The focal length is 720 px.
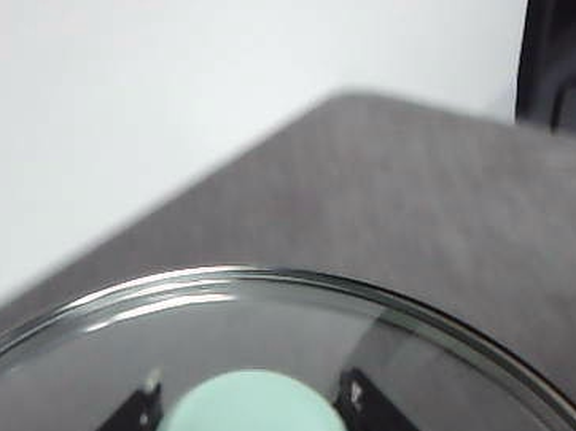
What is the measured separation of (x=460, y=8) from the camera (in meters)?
1.153

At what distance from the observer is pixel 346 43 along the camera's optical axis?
0.915 metres

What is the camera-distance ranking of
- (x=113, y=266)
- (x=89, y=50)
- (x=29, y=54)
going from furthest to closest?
1. (x=113, y=266)
2. (x=89, y=50)
3. (x=29, y=54)

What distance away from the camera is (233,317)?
17.4 cm

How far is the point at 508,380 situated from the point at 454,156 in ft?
2.064

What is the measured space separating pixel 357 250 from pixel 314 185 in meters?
0.118

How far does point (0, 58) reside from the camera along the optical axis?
0.535m

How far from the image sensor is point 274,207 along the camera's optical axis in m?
0.711

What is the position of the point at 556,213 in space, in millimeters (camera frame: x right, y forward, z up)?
(246, 680, 1)

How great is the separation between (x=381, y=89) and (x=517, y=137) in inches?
10.41

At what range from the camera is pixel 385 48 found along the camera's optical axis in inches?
39.23

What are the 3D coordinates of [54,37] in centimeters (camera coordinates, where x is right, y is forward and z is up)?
(-18.5, 56.8, 14.1)

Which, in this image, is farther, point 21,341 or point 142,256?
point 142,256

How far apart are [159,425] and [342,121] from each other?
0.773 metres

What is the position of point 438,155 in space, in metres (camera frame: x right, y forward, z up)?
(0.160, 0.781, 0.064)

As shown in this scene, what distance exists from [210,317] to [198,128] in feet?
1.916

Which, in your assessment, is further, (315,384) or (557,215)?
(557,215)

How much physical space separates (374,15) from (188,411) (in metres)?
0.903

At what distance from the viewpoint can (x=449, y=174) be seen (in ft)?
2.455

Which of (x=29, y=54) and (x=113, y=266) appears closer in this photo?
(x=29, y=54)

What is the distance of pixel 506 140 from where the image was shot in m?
0.801

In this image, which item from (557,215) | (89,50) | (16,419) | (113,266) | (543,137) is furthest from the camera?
(543,137)

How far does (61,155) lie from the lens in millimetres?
609
